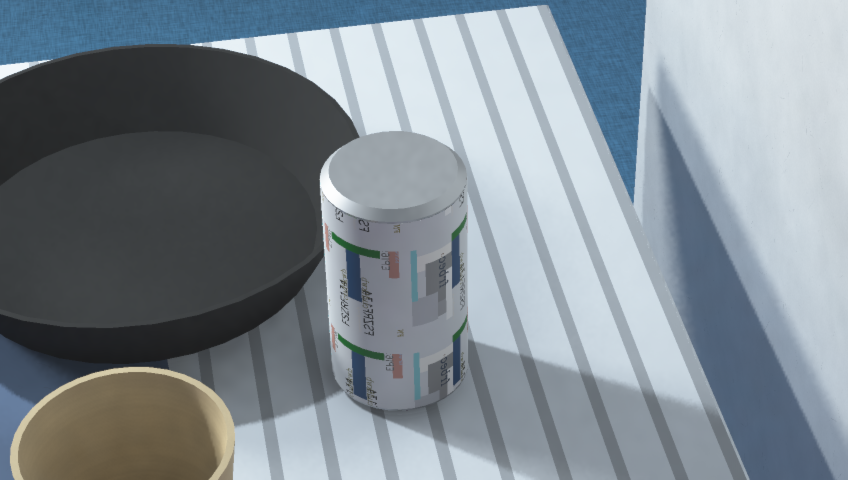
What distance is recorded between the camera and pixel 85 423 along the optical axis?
0.790 metres

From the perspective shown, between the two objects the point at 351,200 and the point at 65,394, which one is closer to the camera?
the point at 65,394

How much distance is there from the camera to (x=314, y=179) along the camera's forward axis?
3.417 ft

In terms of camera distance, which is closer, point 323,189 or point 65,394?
point 65,394

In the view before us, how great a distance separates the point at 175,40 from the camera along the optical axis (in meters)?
2.586

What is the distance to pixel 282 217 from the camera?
1.029 metres

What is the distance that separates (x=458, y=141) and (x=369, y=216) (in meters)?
0.251

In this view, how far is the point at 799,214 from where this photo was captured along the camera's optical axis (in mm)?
974

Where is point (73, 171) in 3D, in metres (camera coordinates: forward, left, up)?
(1.063, 0.193, 0.038)

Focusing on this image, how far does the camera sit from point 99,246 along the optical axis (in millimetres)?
1012

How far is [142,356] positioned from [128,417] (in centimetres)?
14.6

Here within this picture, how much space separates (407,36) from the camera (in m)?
1.170

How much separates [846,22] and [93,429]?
0.380m

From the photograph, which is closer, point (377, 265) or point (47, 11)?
point (377, 265)

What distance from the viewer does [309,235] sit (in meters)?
1.016

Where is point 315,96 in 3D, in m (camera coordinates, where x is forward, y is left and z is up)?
(1.049, 0.059, 0.078)

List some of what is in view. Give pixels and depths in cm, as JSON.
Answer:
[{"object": "can", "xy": [396, 269], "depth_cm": 85.8}]

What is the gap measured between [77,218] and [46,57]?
1577 millimetres
